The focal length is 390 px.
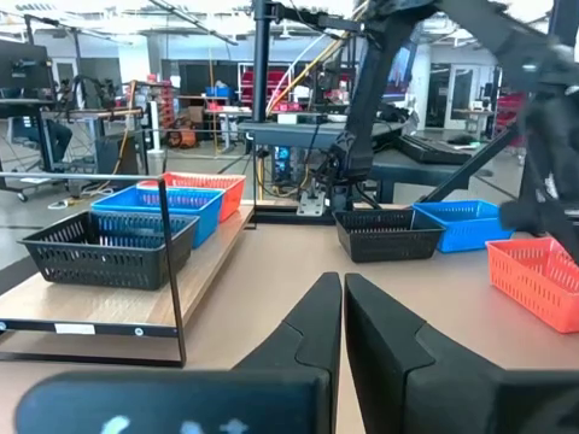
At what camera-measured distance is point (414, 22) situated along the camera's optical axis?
0.590 metres

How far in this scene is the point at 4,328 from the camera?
1.222 feet

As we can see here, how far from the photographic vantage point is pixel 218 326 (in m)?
0.442

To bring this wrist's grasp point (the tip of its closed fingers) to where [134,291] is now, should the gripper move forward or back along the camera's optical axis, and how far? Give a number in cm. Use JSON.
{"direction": "forward", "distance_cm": 31.9}

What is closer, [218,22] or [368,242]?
[368,242]

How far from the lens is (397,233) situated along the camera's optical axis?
0.605 m

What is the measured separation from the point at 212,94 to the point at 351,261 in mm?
3344

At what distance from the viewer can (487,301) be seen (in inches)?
19.74

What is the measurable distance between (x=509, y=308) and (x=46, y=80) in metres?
3.683

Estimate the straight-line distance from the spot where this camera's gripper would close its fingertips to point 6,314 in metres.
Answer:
0.403

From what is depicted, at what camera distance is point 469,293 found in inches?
20.57

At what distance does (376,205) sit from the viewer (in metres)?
0.779

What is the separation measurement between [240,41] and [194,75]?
532 mm

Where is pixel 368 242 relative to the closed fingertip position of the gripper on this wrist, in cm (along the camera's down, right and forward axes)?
(2.1, 10.9, 50.0)

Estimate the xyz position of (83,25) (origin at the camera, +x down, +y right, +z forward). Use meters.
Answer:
(-1.698, -1.822, 3.541)

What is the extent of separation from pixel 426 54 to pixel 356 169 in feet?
9.315

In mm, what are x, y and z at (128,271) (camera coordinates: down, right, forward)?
(59, -171, 424)

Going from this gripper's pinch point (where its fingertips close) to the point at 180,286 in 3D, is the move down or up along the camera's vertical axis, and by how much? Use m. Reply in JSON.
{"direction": "down", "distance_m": 0.060}

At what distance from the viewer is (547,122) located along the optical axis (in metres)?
0.410

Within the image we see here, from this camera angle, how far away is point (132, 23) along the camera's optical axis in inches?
138.61

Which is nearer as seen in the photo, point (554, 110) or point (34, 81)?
point (554, 110)

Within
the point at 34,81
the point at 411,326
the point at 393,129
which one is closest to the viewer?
the point at 411,326

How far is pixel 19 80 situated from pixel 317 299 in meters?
3.669

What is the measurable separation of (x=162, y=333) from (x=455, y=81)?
3.351 metres

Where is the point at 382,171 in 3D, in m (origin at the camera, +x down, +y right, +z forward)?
(-0.105, 0.218, 0.899)

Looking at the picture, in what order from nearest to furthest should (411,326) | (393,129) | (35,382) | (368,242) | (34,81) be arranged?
(411,326), (35,382), (368,242), (393,129), (34,81)

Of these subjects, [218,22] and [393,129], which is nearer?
[393,129]
